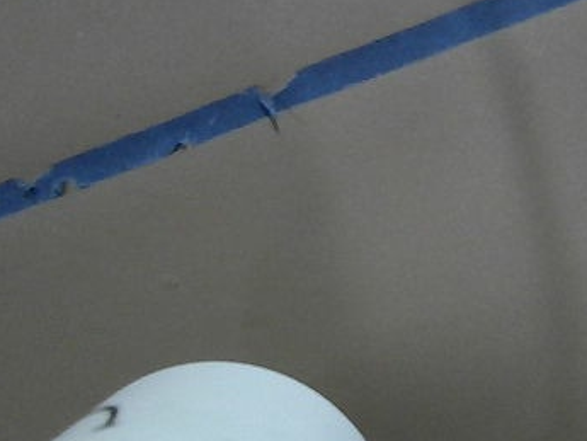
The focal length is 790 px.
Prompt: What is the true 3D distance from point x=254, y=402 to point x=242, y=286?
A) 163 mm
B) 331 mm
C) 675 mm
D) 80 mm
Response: D

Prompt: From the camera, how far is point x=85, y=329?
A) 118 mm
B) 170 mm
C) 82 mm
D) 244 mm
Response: D

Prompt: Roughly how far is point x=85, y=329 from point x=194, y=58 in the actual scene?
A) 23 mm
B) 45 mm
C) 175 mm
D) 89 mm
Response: D

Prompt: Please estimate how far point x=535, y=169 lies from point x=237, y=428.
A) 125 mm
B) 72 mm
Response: A

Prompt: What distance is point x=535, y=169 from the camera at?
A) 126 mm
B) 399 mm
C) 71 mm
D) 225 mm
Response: D

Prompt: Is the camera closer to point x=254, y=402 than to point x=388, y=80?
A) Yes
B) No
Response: A

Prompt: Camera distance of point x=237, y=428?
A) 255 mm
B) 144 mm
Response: B

